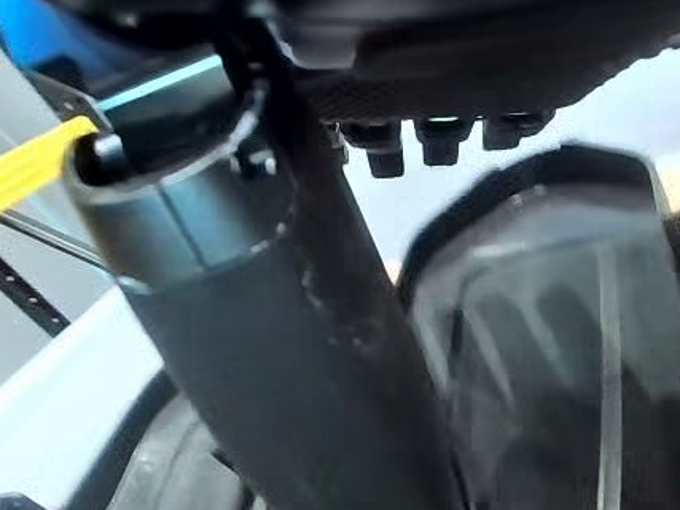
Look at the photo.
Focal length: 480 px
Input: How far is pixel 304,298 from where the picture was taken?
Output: 0.060 metres
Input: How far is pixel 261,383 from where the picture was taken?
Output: 0.063 metres
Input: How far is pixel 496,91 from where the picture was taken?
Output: 0.065 metres
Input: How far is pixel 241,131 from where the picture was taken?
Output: 0.054 metres
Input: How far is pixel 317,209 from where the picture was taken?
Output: 0.060 metres
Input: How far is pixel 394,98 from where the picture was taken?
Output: 0.067 metres
